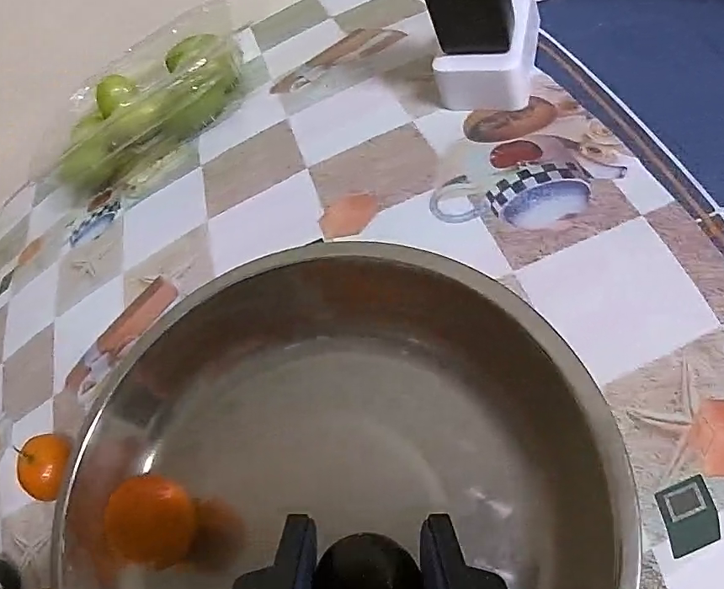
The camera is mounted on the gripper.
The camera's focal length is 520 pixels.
> Say which is nearer to the lens: point (518, 141) or the bowl at (533, 394).
The bowl at (533, 394)
> Would you say point (261, 535) or point (463, 248) is farther from the camera?
Point (463, 248)
> Given 4 inches, is point (705, 265) nearer the camera than that? Return a boolean.
False
> Report the point-to-point distance between the bowl at (533, 394) and point (463, 248). A rough figure will do. Don't use digits.
Three inches
